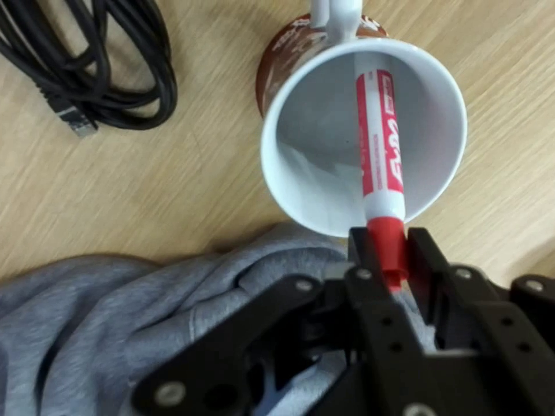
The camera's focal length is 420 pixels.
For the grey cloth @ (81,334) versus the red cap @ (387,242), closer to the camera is the red cap.
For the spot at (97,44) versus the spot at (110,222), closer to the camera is the spot at (97,44).
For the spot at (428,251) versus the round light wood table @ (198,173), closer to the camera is the spot at (428,251).
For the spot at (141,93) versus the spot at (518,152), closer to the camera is the spot at (141,93).
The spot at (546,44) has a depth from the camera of 254 mm.
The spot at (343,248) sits 276 mm from the camera.
